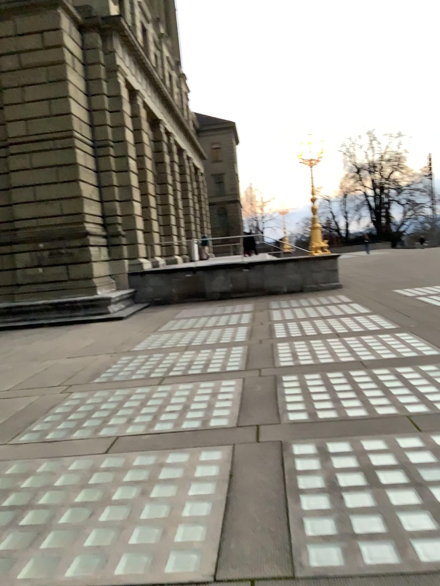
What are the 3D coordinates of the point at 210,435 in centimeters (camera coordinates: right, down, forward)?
(-7, 132, 436)

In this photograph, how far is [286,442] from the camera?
13.3 ft

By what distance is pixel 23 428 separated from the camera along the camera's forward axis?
4.89 meters

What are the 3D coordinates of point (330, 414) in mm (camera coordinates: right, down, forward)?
(1059, 1220, 4676)

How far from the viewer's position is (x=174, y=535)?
2.85 meters

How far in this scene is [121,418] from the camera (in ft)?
16.0

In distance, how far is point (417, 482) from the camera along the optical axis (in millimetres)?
3139

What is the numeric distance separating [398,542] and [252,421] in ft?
7.04

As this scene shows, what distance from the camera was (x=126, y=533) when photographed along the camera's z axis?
9.57 ft

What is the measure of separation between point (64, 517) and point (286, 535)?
1451 mm

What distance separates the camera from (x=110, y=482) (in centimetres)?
361

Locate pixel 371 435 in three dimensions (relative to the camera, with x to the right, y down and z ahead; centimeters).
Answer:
(125, 122, 402)

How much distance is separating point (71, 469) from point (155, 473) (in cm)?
75

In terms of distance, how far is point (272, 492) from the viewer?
10.6 ft

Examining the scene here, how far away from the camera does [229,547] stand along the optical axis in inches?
105
